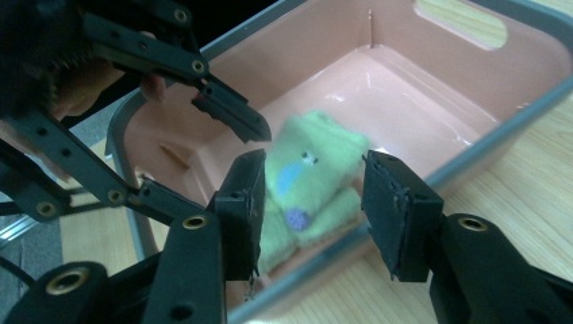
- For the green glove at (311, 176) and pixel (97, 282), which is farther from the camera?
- the green glove at (311, 176)
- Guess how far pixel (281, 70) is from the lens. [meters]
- approximately 0.283 m
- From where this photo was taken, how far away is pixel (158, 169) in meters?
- approximately 0.248 m
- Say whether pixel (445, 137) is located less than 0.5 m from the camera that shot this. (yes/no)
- yes
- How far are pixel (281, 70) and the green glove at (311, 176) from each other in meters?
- approximately 0.133 m
